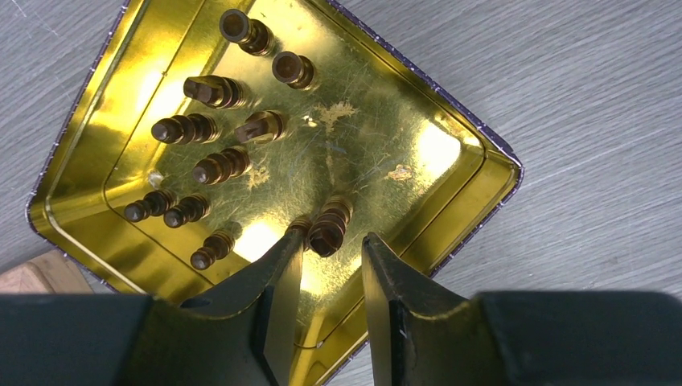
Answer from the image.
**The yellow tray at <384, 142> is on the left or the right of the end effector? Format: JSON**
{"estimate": "right"}

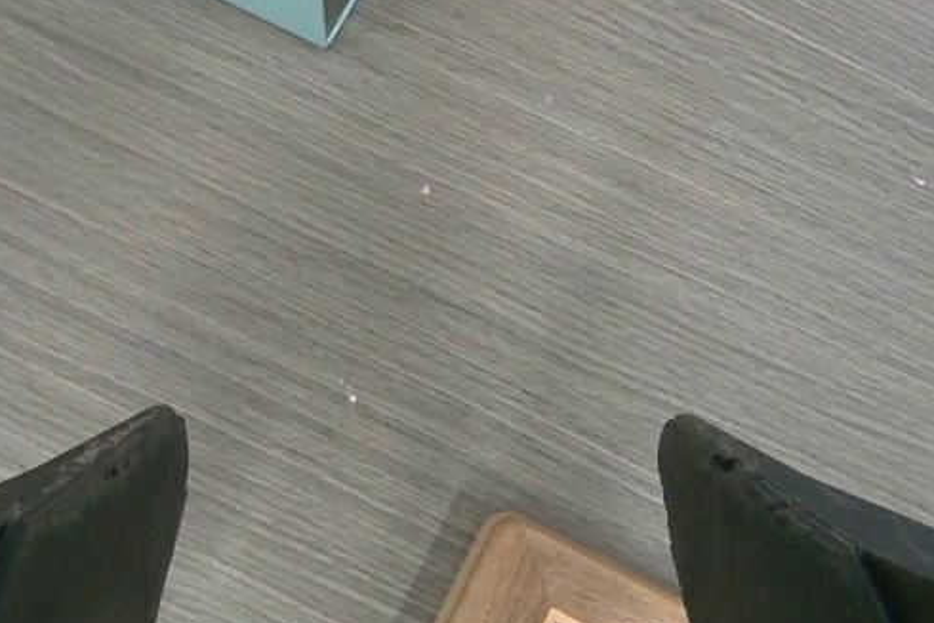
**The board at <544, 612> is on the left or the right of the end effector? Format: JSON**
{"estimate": "right"}

